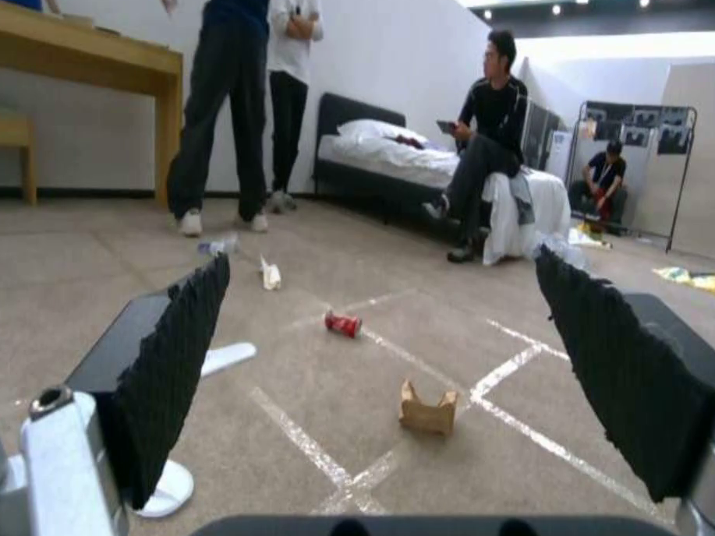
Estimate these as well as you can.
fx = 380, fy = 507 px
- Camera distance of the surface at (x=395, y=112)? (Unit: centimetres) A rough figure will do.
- about 459 centimetres
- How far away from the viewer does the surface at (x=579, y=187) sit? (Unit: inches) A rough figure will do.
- about 227 inches
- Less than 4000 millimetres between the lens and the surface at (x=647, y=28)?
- no
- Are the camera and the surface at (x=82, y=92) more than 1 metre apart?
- yes
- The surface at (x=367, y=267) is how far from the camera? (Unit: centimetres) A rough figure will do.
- about 220 centimetres
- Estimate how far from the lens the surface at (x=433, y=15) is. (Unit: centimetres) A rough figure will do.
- about 483 centimetres
